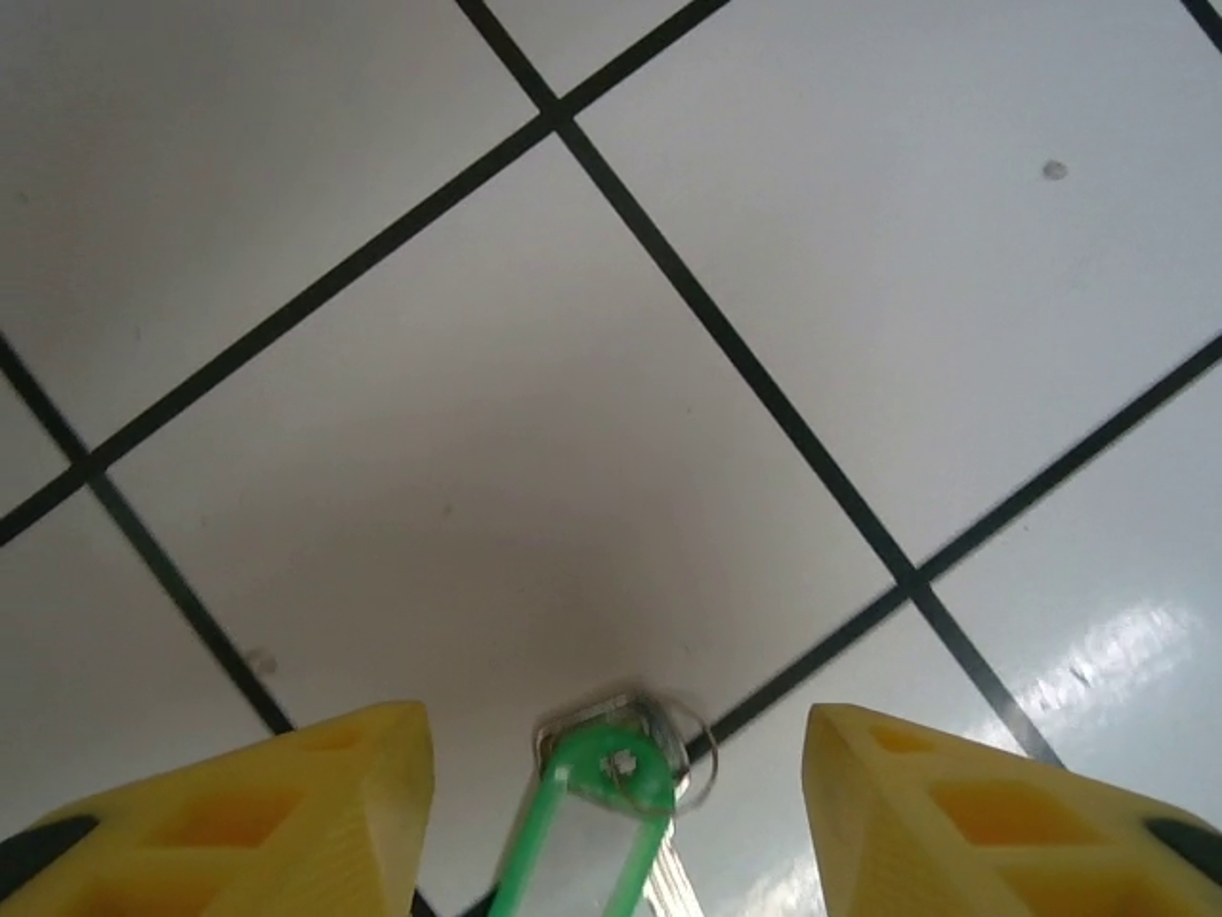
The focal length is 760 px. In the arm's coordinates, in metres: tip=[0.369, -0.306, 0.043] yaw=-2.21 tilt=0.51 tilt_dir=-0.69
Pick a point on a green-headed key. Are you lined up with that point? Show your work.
Green-headed key: pixel (615, 774)
Where the gripper would land: (611, 676)
Gap right in the image ≈ 0.000 m
Gap up in the image ≈ -0.016 m
Image right, in the arm's axes = (cos(yaw), sin(yaw)) = (cos(-2.21), sin(-2.21)) = (-0.597, -0.803)
Image up, in the arm's axes = (-sin(yaw), cos(yaw)) = (0.803, -0.597)
Move = gap right × image right + gap up × image up = 0.000 × (-0.597, -0.803) + (-0.016) × (0.803, -0.597) = (-0.013, 0.010) m
Target = tip + move = (0.369, -0.306) + (-0.013, 0.010) = (0.356, -0.296) m
Distance to move = √((-0.013)² + 0.010²) = 0.016 m
Lined up (within 0.02 m)? 0.016 < 0.02, so yes
